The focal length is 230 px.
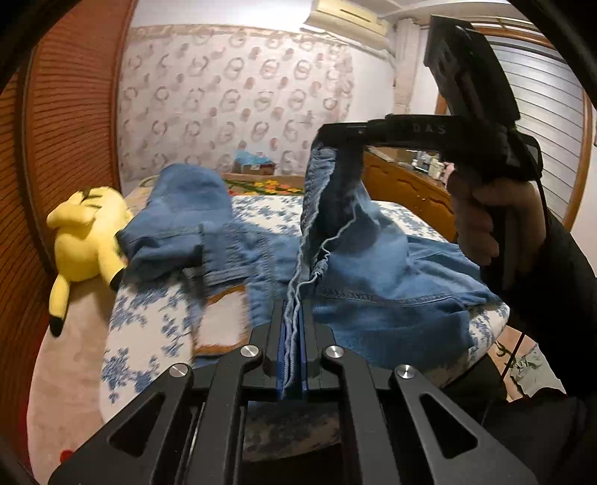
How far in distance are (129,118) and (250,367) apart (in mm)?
2200

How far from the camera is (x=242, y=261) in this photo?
0.227m

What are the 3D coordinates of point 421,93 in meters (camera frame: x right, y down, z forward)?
(1.203, -1.462, 1.519)

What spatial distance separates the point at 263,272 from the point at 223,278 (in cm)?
3.9

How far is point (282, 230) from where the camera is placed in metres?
0.384

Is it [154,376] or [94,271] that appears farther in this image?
[94,271]

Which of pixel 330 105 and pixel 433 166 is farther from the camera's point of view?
pixel 330 105

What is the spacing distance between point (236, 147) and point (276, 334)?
205.6 cm

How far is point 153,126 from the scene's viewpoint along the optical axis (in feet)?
4.869

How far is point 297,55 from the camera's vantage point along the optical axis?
1.483 metres

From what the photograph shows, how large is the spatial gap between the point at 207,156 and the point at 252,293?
1951 mm

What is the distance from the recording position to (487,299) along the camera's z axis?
0.281m

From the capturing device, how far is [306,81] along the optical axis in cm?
165.4

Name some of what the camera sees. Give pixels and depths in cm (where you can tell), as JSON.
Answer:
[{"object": "yellow plush toy", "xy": [90, 231]}, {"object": "pants", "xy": [187, 202], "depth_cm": 34.2}, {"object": "wooden dresser", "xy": [407, 183], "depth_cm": 154.3}]

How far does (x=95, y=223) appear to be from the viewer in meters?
0.421

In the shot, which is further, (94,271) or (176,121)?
(176,121)

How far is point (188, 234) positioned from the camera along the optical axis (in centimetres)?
25.7

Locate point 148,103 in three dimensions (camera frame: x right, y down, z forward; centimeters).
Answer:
(-119.5, -122.4, 134.5)
